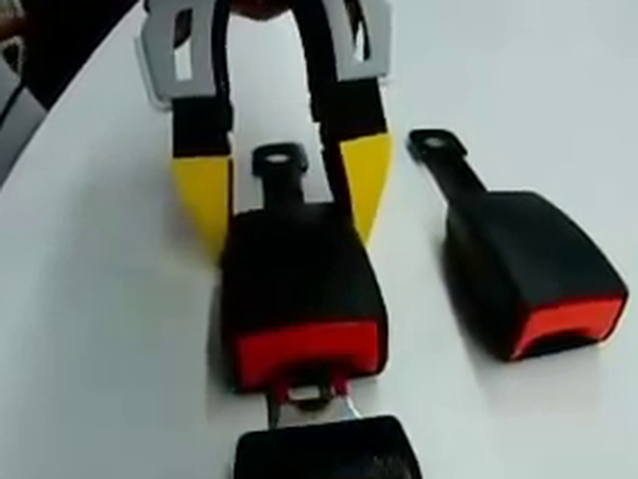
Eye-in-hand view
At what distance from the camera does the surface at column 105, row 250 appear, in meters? Roughly 0.222m.
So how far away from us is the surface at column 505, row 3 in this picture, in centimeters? 60.1cm, roughly.
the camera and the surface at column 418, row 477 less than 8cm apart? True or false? False
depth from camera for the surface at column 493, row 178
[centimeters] Approximately 26.2cm.
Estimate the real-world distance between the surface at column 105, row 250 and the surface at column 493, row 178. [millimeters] roughly 212mm
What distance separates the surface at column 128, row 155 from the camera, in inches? It's about 11.4in away.
